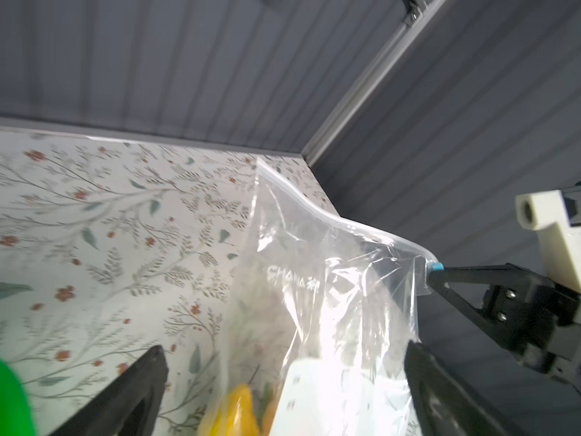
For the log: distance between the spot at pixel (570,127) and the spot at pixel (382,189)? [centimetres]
35.4 centimetres or so.
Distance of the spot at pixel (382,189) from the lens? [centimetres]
The spot at pixel (382,189) sits about 69.1 centimetres away.
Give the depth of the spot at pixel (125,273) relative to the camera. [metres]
Roughly 0.310 metres.
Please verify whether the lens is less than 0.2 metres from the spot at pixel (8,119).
Nope.
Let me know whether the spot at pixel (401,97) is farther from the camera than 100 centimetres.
Nope.
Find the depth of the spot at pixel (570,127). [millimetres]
Roughly 450 millimetres from the viewpoint.
